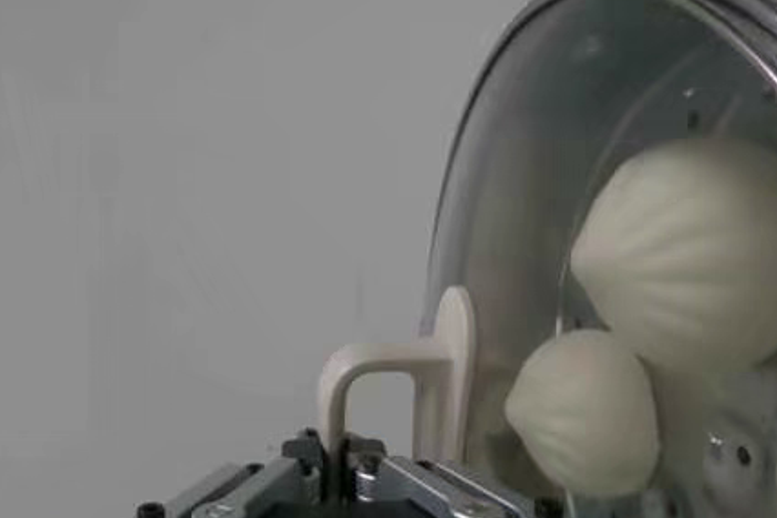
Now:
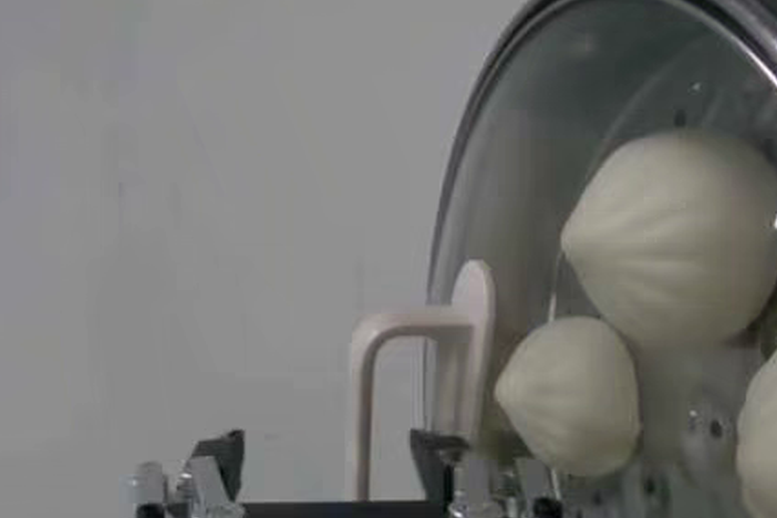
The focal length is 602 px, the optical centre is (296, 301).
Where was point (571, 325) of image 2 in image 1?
[581, 346]
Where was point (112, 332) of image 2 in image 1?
[105, 351]
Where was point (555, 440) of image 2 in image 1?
[566, 460]
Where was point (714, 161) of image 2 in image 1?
[736, 171]
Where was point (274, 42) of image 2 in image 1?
[262, 47]
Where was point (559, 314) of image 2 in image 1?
[566, 332]
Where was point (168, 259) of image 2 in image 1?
[160, 274]
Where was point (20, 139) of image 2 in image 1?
[4, 155]
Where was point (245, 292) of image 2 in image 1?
[240, 305]
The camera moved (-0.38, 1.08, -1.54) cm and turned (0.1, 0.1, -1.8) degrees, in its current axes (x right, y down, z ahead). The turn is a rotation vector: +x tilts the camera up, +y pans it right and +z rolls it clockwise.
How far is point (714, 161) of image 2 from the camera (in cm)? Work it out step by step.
In image 1: (736, 171)
Lens distortion: small
Corrected for the turn = (736, 171) rotated by (-0.1, -0.1, 1.8) degrees = (738, 186)
Disparity in y = 186 - 161 = 25 px
Pixels from centre = 186 - 301 = -115 px
Depth = (focal length * move down - pixels from centre * move ahead) / disparity = (602 * 1.08 - (-115) * (-1.54)) / 25 = (650.16 - 177.1) / 25 = 473.06 / 25 = 18.9 cm
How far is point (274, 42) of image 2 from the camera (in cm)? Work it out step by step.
In image 1: (262, 47)
Lens distortion: small
Corrected for the turn = (262, 47) rotated by (-0.1, -0.1, 1.8) degrees = (269, 47)
Disparity in x = 269 - 274 = -5 px, too small to triangulate
Depth by eye ~ 53.9 cm
